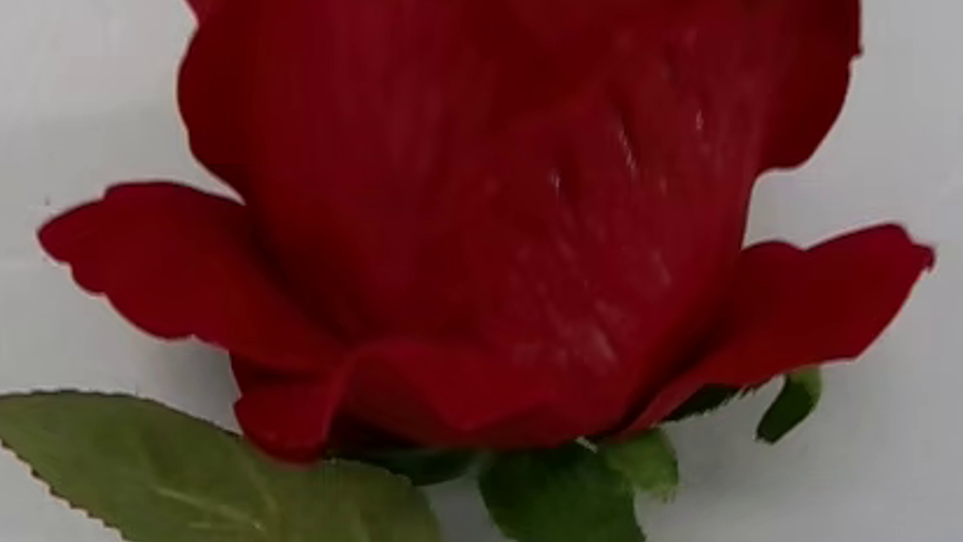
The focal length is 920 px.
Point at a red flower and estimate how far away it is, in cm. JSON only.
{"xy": [541, 160], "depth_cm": 8.2}
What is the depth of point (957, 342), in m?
0.149
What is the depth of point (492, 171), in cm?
8.2
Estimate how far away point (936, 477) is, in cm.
14.9
